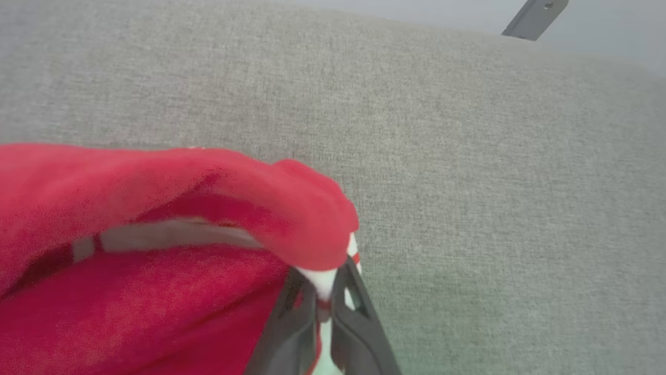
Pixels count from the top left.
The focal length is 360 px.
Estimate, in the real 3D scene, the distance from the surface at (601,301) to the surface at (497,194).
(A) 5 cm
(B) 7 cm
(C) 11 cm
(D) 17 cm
(B)
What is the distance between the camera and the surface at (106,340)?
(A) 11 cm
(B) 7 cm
(A)
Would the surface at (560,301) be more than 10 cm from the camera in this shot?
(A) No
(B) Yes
(B)
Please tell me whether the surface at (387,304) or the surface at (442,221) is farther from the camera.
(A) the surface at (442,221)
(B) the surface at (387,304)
(A)
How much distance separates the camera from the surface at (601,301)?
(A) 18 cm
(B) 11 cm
(A)
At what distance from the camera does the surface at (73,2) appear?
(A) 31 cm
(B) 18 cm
(B)
